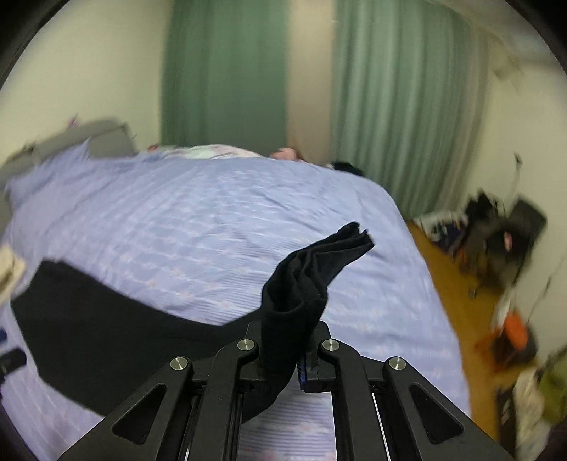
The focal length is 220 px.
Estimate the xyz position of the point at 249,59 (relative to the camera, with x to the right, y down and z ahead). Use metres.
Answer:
(-0.342, -1.640, 1.434)

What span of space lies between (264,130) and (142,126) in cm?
136.3

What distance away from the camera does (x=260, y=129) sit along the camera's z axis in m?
1.84

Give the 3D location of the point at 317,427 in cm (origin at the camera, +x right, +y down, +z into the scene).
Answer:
(4.3, 26.4, 23.1)

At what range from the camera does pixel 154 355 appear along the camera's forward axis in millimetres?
277

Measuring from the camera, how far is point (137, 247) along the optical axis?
478 mm

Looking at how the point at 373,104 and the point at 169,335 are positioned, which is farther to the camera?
the point at 373,104

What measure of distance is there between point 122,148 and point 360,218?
1.77 meters

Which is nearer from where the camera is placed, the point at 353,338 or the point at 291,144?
the point at 353,338

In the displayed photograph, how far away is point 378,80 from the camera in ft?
4.53

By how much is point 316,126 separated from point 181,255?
5.595 feet

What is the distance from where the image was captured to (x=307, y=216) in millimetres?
713

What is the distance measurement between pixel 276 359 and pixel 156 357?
1.058ft

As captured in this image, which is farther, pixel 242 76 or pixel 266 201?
pixel 242 76

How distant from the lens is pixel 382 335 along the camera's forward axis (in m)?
0.38

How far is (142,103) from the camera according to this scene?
158.4 centimetres

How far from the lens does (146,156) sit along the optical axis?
123.1 centimetres
